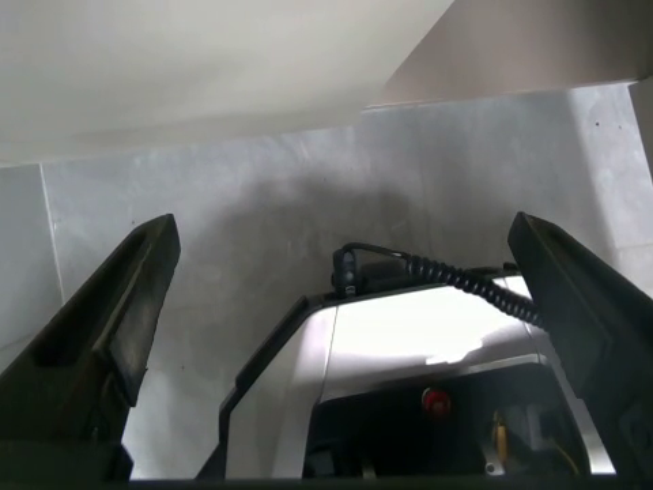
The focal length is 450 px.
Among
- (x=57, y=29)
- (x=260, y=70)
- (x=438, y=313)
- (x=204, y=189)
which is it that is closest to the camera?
(x=57, y=29)

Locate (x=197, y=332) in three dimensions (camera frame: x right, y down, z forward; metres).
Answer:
(-0.193, 0.132, 0.658)

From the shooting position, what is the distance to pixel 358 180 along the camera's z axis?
65.9cm

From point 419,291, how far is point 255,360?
0.187m

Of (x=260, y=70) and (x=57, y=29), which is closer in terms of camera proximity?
(x=57, y=29)

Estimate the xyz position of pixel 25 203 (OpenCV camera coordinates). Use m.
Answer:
(-0.401, -0.055, 0.577)

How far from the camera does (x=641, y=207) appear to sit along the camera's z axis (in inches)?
28.19

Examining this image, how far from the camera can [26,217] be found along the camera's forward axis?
57.8cm

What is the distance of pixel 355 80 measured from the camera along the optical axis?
0.289 m

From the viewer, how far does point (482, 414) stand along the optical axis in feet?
1.572

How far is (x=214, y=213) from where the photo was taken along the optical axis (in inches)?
25.16

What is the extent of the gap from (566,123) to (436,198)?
0.762ft

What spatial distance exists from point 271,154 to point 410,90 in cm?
21.3

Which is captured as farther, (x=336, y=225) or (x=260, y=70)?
(x=336, y=225)

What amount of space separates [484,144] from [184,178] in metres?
0.447

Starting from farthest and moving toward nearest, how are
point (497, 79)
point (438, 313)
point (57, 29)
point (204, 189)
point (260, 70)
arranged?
point (204, 189) → point (497, 79) → point (438, 313) → point (260, 70) → point (57, 29)

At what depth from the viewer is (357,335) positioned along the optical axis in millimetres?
445

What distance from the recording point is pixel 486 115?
67.0 centimetres

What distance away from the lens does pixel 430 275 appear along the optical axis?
0.445 metres

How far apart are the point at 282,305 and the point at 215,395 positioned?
6.89 inches

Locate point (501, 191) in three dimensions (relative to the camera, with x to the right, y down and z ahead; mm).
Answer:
(267, -82, 686)

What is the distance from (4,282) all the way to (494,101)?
2.318 ft

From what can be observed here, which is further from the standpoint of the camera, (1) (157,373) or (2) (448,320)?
(1) (157,373)
